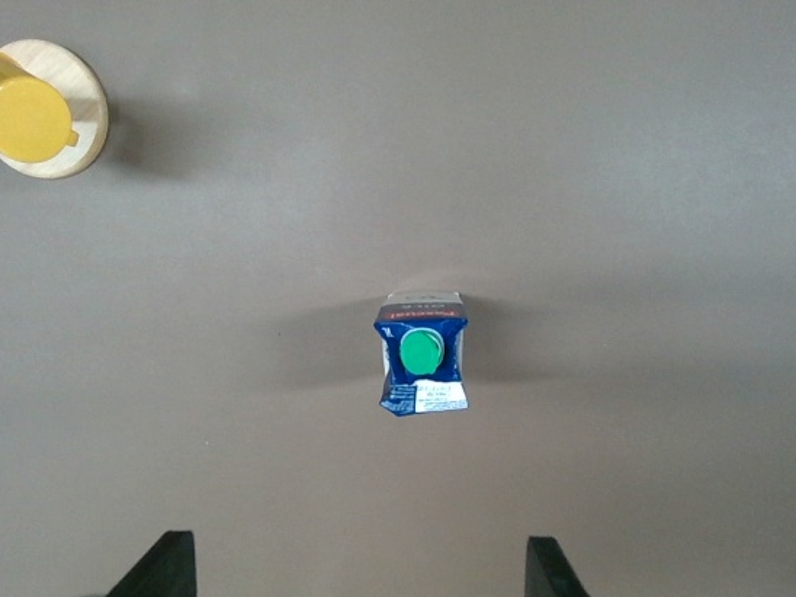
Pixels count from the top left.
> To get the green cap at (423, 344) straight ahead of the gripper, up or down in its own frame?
up
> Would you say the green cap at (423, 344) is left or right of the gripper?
right
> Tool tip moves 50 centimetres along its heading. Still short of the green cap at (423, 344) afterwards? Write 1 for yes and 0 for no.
0
